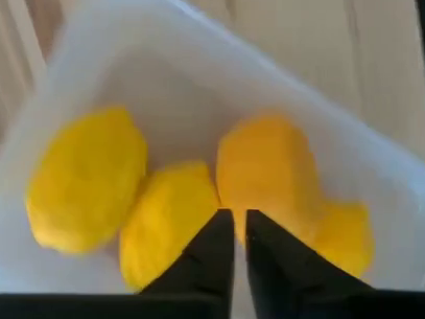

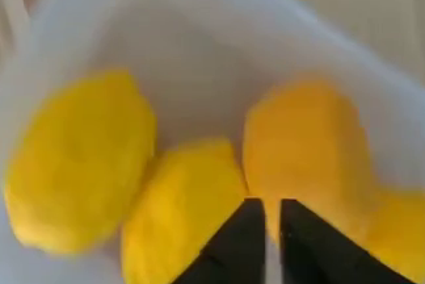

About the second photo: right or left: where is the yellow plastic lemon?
left
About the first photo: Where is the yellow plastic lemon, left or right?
left
